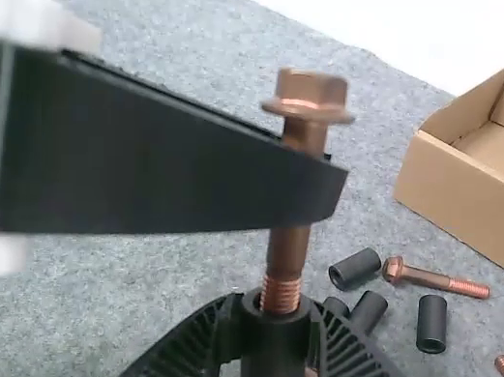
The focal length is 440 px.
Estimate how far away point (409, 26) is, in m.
0.501
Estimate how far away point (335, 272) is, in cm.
29.9
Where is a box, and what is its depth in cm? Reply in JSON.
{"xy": [496, 181], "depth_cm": 28.8}
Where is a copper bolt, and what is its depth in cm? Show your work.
Position in the image: (396, 270)
Endpoints: (383, 268), (486, 285)
Size in pixels = √((486 − 383)² + (285 − 268)²) = 104 px
Physical size ≈ 7.3 cm
Depth = focal length × physical size ÷ size in pixels = 440 × 7.3 ÷ 104 = 30.9 cm
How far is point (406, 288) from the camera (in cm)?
30.4
